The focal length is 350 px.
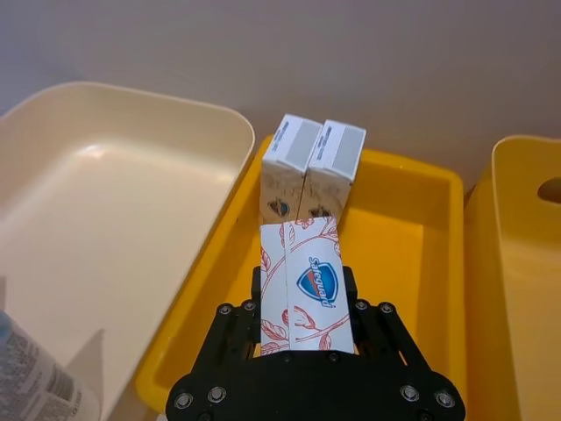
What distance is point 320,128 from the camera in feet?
0.93

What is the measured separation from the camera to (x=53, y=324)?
28.5 cm

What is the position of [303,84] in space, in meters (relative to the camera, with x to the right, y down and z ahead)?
(0.019, -0.110, 0.300)

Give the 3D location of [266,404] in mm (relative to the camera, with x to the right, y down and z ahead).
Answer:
(-5, 61, 107)

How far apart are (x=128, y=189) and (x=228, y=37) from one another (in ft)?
0.64

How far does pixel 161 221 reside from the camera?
13.83 inches

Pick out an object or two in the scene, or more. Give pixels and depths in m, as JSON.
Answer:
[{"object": "pink-print carton", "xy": [306, 281], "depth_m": 0.142}]

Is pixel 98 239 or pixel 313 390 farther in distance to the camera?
pixel 98 239

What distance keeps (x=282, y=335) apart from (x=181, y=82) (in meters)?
0.28

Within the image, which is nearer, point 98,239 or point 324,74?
point 324,74

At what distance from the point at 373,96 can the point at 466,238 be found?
13.6 centimetres

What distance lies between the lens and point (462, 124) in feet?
0.93

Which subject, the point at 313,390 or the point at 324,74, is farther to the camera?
the point at 324,74

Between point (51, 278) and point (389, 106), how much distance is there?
33.6 cm

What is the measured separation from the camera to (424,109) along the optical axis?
282 mm

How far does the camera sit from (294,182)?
26.6 cm

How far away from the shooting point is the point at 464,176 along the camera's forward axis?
316mm

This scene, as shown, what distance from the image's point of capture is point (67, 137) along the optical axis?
0.39 meters
